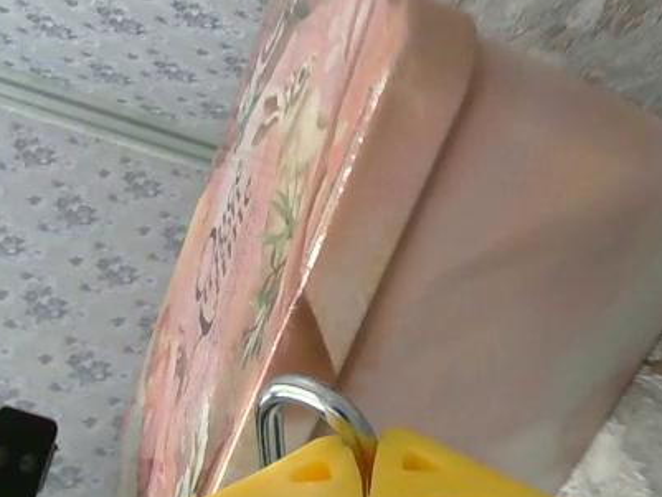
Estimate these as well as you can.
Looking at the point at (548, 58) and the padlock at (314, 402), what sits nearer the lens is the padlock at (314, 402).
From the viewpoint of this photo, the point at (441, 316) is 128 millimetres away.
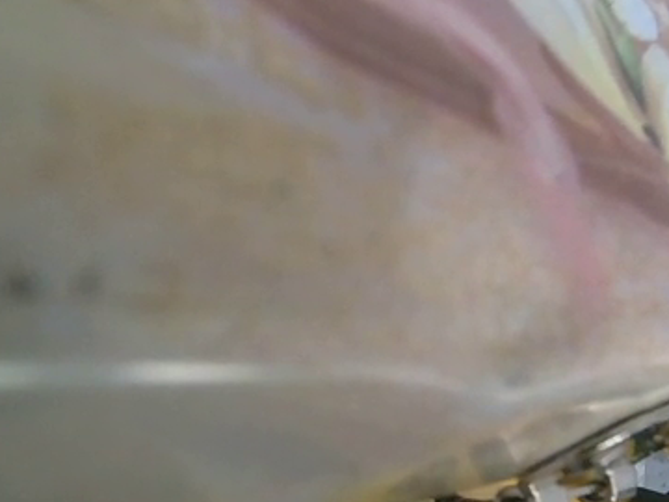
From the viewpoint of this photo, the point at (131, 224) is 43 millimetres away.
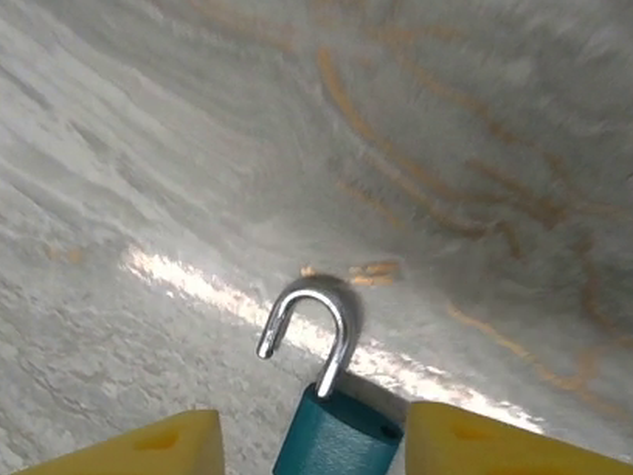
From the viewpoint of this photo, the point at (262, 121) is 138 millimetres away.
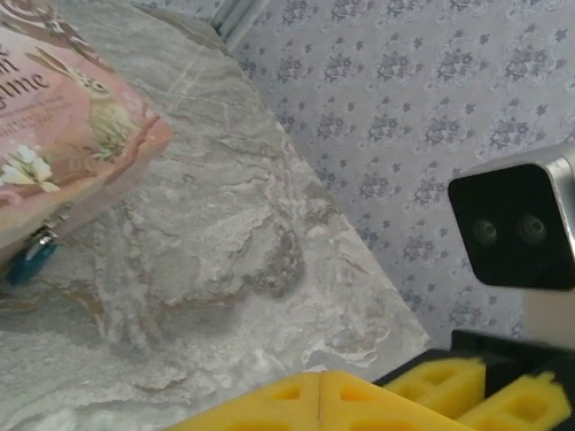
From the viewpoint of this photo, the padlock at (31, 260) is 271 millimetres away.
